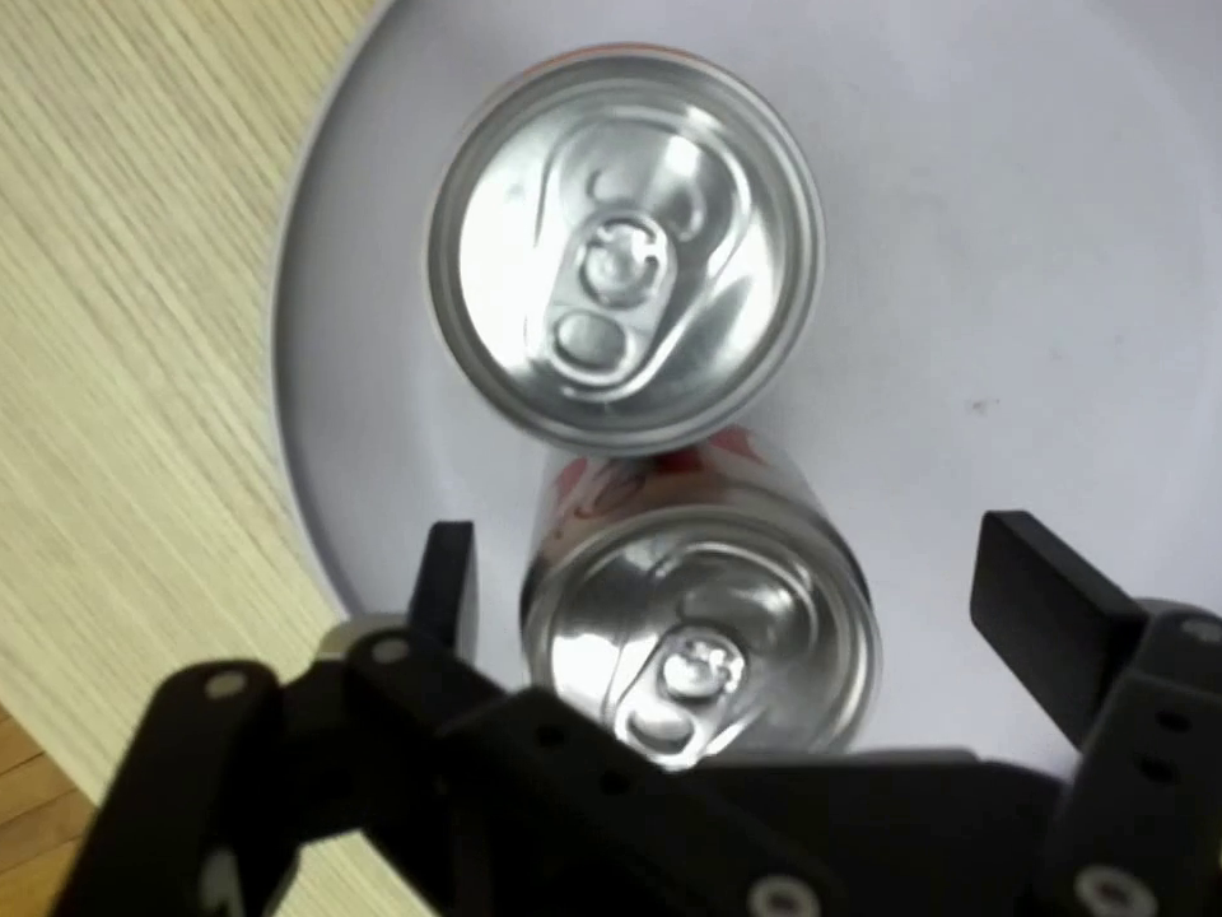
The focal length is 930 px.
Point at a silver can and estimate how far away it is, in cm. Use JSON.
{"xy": [630, 240], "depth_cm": 12.5}
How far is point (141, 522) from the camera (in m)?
0.25
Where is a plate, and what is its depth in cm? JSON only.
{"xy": [1078, 361], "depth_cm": 22.9}
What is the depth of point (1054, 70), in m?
0.21
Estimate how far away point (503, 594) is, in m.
0.25
